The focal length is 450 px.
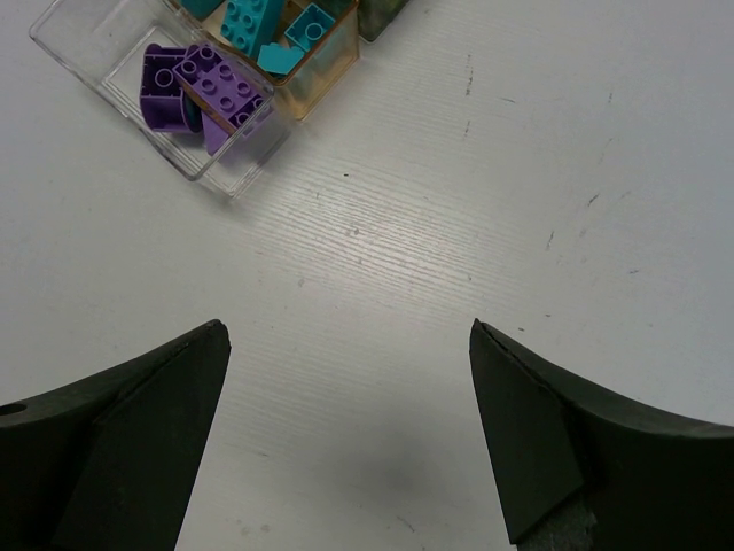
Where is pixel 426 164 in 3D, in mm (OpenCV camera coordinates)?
(44, -89, 340)

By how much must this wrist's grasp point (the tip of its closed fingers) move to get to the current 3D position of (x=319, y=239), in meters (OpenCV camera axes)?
(-0.030, -0.049, 0.191)

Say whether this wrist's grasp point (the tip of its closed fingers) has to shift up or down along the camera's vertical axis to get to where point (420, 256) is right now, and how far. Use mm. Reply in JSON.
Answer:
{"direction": "up", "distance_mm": 36}

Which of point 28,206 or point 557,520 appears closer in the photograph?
point 557,520

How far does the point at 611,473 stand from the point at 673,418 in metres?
0.021

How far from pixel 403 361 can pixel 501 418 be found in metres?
0.214

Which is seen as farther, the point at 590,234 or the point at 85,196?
the point at 85,196

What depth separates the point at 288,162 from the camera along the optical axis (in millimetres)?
347

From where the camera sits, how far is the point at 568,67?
0.340 meters

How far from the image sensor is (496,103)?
34.1cm

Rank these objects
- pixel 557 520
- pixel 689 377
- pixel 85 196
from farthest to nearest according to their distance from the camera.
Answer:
pixel 85 196, pixel 689 377, pixel 557 520

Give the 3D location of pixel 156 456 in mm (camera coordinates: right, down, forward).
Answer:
(-48, 39, 101)

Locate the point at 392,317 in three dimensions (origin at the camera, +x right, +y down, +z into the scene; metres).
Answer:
(0.019, 0.026, 0.332)

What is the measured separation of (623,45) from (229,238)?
0.335 metres

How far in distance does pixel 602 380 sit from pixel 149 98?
376 millimetres

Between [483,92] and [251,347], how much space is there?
26.2 cm

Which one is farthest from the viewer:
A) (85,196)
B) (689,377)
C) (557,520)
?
(85,196)

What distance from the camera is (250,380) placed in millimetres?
335

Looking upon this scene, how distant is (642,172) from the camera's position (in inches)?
12.99

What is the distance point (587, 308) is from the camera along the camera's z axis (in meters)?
0.324

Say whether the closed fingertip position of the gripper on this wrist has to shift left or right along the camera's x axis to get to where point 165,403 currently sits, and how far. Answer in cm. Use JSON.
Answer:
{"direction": "left", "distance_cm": 4.1}

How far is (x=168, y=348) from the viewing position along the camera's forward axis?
0.384ft

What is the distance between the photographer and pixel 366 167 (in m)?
0.343

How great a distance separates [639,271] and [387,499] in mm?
247

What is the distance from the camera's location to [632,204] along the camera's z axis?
0.328 metres

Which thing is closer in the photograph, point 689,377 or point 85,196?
point 689,377

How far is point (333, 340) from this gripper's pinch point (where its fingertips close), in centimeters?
18.7
